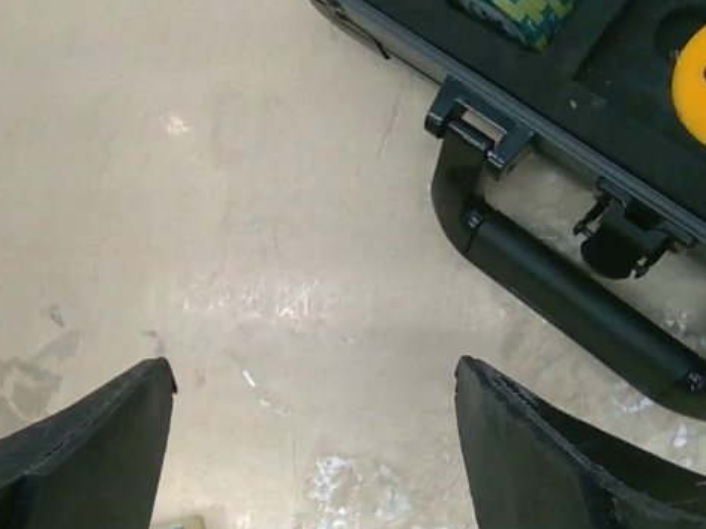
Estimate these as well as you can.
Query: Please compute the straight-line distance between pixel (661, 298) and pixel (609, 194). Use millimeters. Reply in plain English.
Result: Measured in 3D, the distance from pixel (661, 298) to pixel (609, 194) is 65 mm.
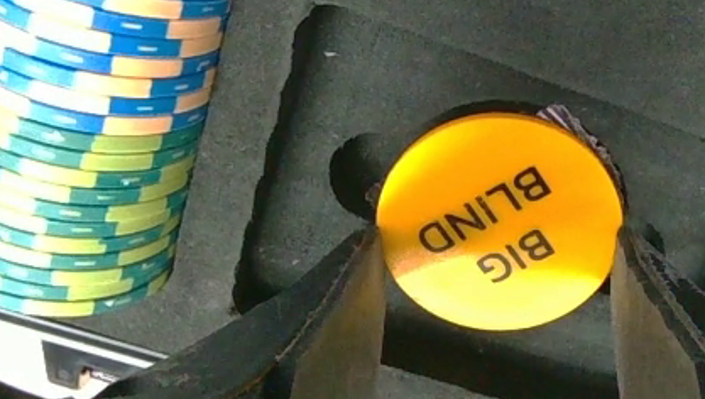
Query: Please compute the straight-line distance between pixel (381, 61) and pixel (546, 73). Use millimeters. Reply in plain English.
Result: Measured in 3D, the distance from pixel (381, 61) to pixel (546, 73) is 32 mm.
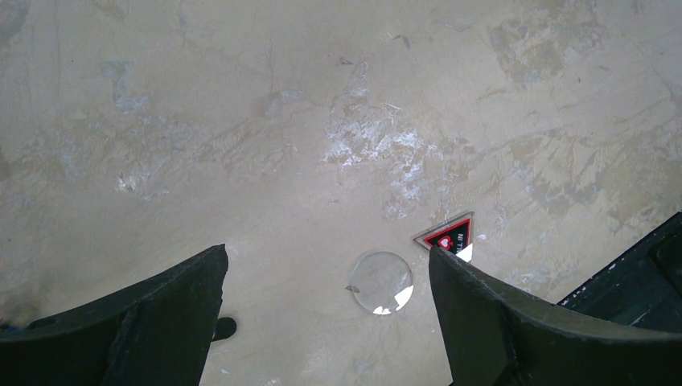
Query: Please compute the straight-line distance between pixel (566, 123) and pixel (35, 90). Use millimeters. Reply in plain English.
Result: Measured in 3D, the distance from pixel (566, 123) to pixel (35, 90) is 557 mm.
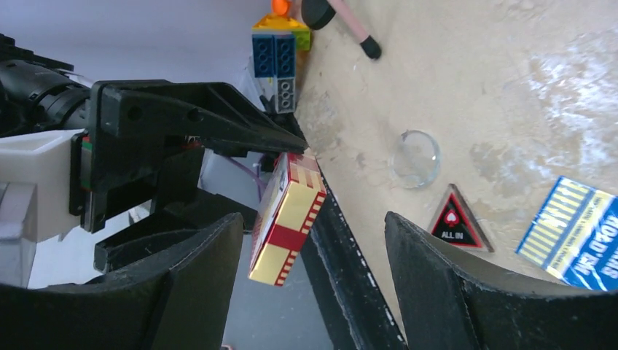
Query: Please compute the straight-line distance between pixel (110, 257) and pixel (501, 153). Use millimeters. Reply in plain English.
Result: Measured in 3D, the distance from pixel (110, 257) to pixel (501, 153) is 302 mm.
